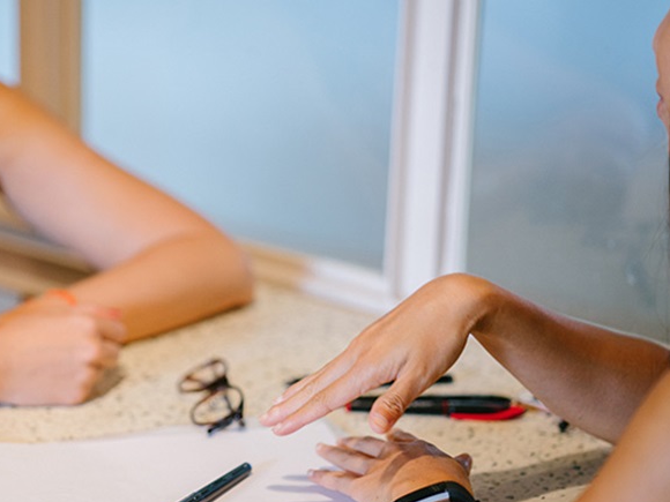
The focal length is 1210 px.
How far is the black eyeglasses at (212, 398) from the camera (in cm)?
124.9
